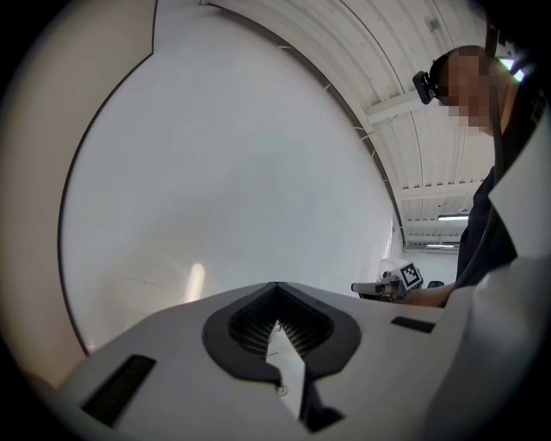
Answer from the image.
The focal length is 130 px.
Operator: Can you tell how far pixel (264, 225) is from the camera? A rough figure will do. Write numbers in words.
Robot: five hundred twenty-three millimetres
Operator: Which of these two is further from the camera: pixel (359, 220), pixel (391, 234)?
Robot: pixel (391, 234)
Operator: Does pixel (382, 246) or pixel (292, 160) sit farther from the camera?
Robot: pixel (382, 246)
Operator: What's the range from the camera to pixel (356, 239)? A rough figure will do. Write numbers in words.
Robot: one thousand forty-eight millimetres
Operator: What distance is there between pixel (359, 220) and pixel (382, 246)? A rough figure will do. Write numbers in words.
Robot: one thousand one hundred seventy-four millimetres
